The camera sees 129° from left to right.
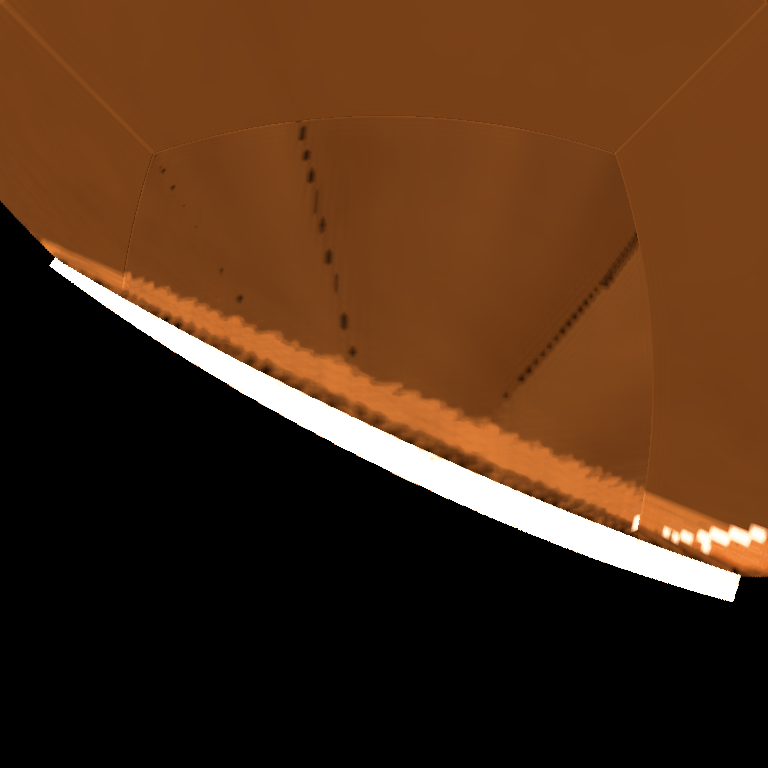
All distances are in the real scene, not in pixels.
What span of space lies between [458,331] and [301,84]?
0.439m

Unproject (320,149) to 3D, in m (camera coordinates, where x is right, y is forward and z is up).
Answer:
(-0.076, 0.338, 0.281)

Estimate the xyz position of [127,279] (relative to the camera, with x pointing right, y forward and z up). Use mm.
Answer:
(-1596, 1637, 650)

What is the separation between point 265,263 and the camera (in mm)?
673

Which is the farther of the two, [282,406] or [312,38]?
[282,406]

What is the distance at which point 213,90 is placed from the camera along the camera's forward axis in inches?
11.22

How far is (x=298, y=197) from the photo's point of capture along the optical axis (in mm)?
437

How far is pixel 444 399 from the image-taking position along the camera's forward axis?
2.882 feet

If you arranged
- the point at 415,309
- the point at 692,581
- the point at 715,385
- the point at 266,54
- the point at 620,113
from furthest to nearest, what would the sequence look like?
the point at 692,581
the point at 415,309
the point at 715,385
the point at 266,54
the point at 620,113

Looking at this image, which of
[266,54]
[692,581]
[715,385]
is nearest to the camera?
[266,54]

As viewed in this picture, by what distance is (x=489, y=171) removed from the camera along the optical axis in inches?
10.84

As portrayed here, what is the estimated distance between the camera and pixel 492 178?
0.281 meters

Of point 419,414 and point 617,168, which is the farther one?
point 419,414

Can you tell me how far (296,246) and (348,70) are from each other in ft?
1.183

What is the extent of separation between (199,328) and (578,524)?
7.313ft

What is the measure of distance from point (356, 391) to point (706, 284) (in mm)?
1105

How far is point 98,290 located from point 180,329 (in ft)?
6.199

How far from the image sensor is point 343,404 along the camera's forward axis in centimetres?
155.4

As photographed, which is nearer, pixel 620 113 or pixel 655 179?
pixel 620 113

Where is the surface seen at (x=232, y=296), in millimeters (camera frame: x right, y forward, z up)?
(-472, 969, 273)

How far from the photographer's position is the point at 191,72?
25.9cm

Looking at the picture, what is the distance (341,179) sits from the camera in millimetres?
373

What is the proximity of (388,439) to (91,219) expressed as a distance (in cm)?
174.6
